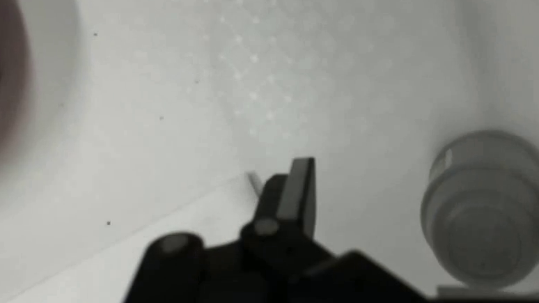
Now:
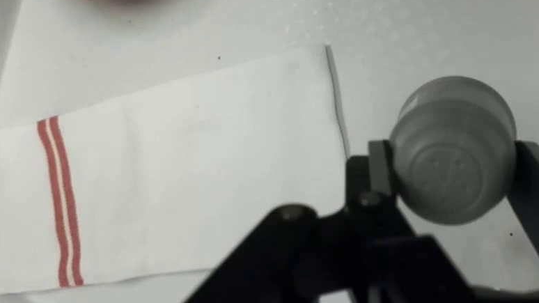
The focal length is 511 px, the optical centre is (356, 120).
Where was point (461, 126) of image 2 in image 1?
moved
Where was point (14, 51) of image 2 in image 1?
out of view
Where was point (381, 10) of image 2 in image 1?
[312, 105]
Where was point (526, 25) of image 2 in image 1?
[532, 78]
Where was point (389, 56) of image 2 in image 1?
[344, 168]
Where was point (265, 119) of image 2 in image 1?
hidden
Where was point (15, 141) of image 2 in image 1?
out of view
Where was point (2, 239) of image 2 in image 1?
out of view
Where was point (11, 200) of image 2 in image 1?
out of view
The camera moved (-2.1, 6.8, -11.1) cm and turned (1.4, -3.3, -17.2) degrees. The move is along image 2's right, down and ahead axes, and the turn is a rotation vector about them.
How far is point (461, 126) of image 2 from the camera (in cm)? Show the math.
Same point in image 1: it moved, so can't triangulate
Depth by eye ≈ 15.1 cm
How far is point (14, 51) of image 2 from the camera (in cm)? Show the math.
Same point in image 1: out of view, so can't triangulate
Depth by eye ≈ 45.3 cm
